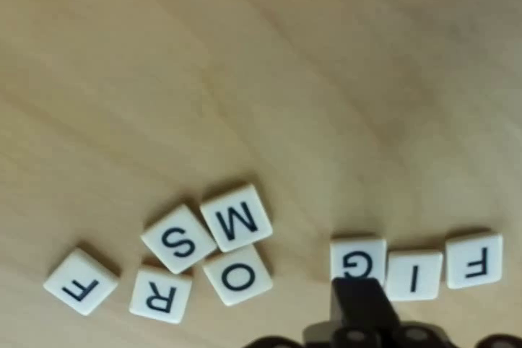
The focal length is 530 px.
Edge to edge, how wide is the letters at (237, 275)?
0.019 m

Estimate the real-world distance between the tabletop at (14, 129) and the looser group at (179, 241).
0.059 m

